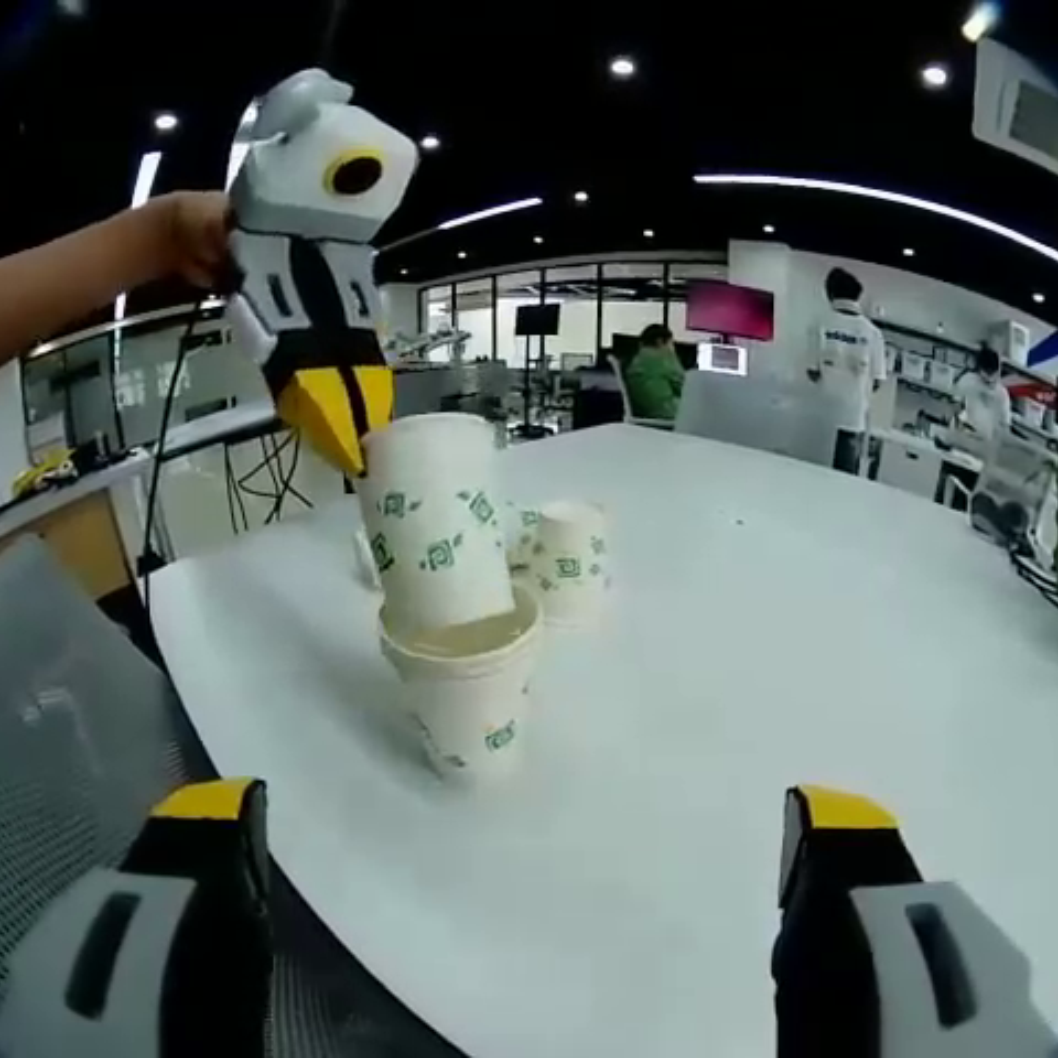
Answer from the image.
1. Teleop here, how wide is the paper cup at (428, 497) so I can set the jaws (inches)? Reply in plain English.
The paper cup at (428, 497) has a width of 2.2 in.
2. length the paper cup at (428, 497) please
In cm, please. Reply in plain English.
A ruler laid along the paper cup at (428, 497) would read about 8.7 cm.
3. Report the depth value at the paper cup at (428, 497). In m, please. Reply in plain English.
The range from the camera to the paper cup at (428, 497) is 0.178 m.
